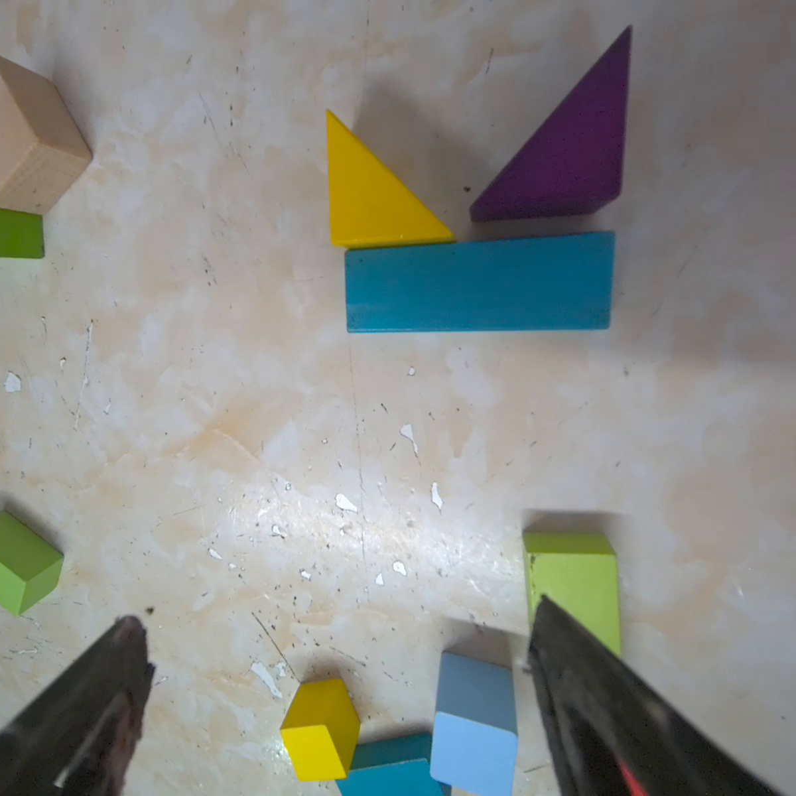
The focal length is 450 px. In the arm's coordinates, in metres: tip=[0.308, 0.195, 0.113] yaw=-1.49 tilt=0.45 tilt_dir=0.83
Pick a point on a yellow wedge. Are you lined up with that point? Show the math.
Yellow wedge: pixel (374, 193)
Where the gripper would land: (419, 481)
Gap right in the picture: about -0.014 m
Gap up in the picture: about 0.102 m
Picture right, in the arm's axes = (cos(yaw), sin(yaw)) = (cos(-1.49), sin(-1.49)) = (0.081, -0.997)
Picture up, in the arm's axes = (-sin(yaw), cos(yaw)) = (0.997, 0.081)
Move = gap right * picture right + gap up * picture up = -0.014 * (0.081, -0.997) + 0.102 * (0.997, 0.081) = (0.101, 0.022) m
New position = tip + move = (0.308, 0.195) + (0.101, 0.022) = (0.409, 0.217) m
Length of the move = sqrt(0.101^2 + 0.022^2) = 0.103 m
Lined up (within 0.02 m)? 0.103 >= 0.02, so no
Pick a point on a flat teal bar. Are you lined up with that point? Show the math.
Flat teal bar: pixel (477, 282)
Where the gripper would land: (419, 481)
Gap right in the picture: about 0.020 m
Gap up in the picture: about 0.076 m
Picture right, in the arm's axes = (cos(yaw), sin(yaw)) = (cos(-1.49), sin(-1.49)) = (0.081, -0.997)
Picture up, in the arm's axes = (-sin(yaw), cos(yaw)) = (0.997, 0.081)
Move = gap right * picture right + gap up * picture up = 0.020 * (0.081, -0.997) + 0.076 * (0.997, 0.081) = (0.077, -0.014) m
New position = tip + move = (0.308, 0.195) + (0.077, -0.014) = (0.385, 0.181) m
Length of the move = sqrt(0.077^2 + (-0.014)^2) = 0.078 m
Lined up (within 0.02 m)? 0.078 >= 0.02, so no
